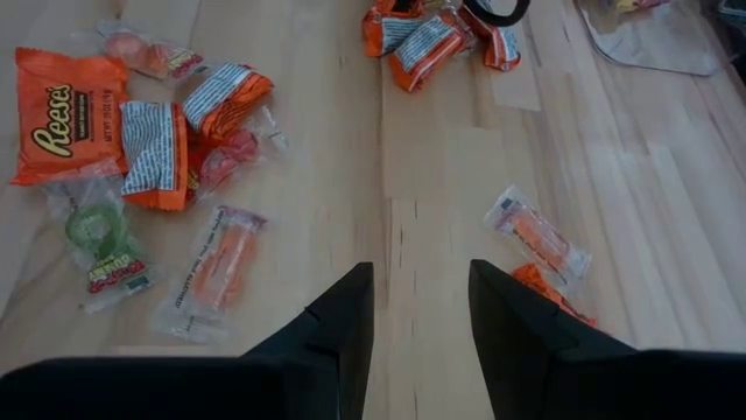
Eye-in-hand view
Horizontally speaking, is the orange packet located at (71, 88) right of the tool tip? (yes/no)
no
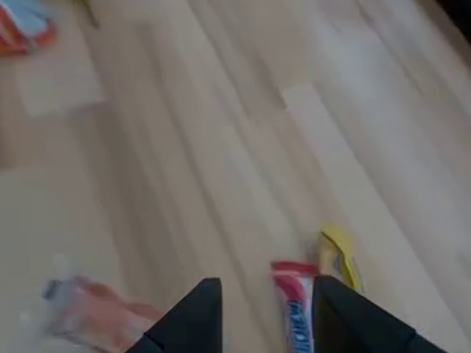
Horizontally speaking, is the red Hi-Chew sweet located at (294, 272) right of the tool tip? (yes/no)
yes
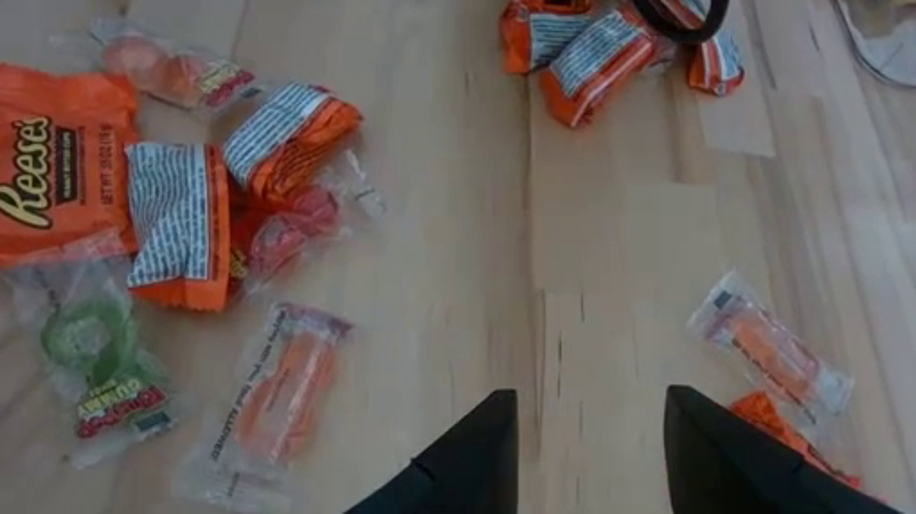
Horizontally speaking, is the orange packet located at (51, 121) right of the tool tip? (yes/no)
no
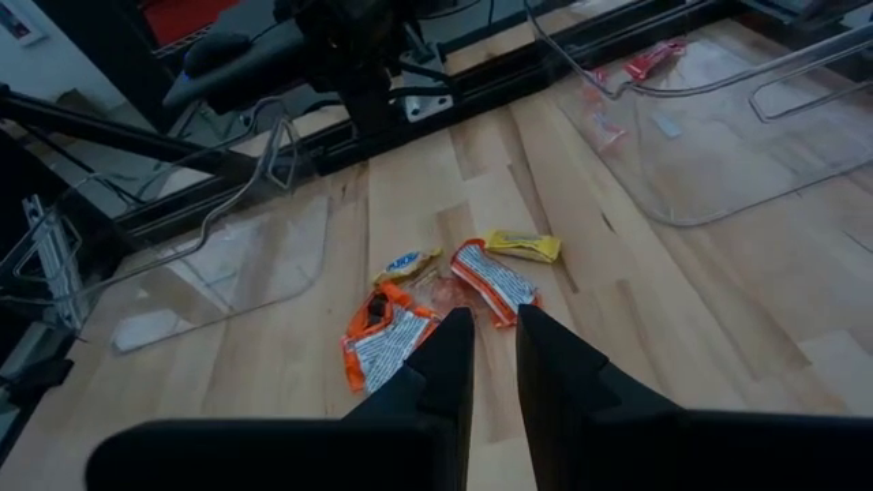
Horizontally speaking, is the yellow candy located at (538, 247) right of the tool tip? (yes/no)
yes
